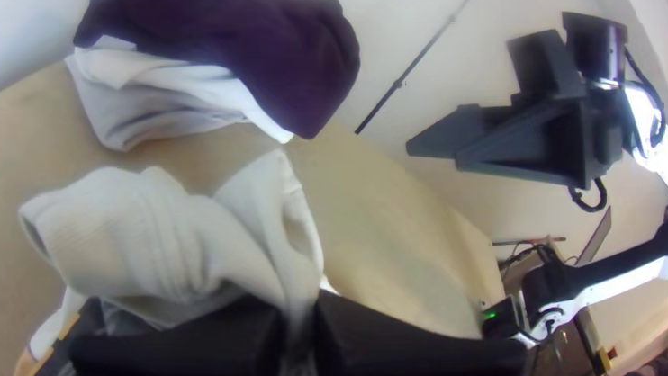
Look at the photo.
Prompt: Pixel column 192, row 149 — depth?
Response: Pixel column 192, row 149 sits about 27.5 centimeters away.

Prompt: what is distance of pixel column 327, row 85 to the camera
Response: It's roughly 31.5 centimeters from the lens.

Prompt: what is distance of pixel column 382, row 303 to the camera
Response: Maybe 28.9 centimeters.

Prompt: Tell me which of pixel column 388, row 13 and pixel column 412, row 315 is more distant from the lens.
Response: Pixel column 388, row 13 is the more distant one.

